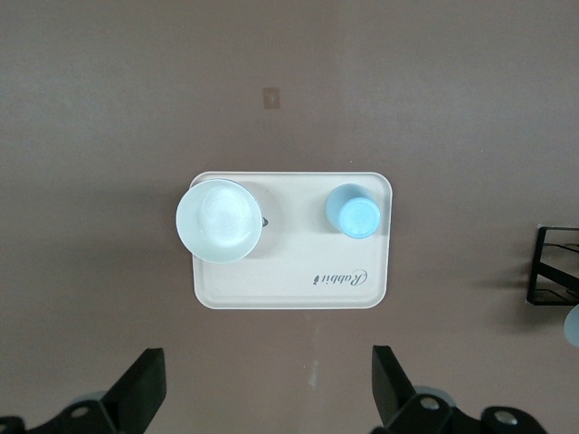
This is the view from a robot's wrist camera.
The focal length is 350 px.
<question>Looking at the image, does the bowl seen at column 220, row 220 sit to the right of the end effector? Write 1 for yes and 0 for no.</question>
<answer>0</answer>
<question>To aim straight at the bowl seen at column 220, row 220, how far up or down in the end effector's frame should the gripper travel (millimeters)?</question>
<answer>32 millimetres up relative to the gripper axis.</answer>
<question>What's the horizontal offset of the tray seen at column 289, row 276 from the tool tip in this view (millimeters)?</question>
<answer>Close to 6 millimetres to the right.</answer>
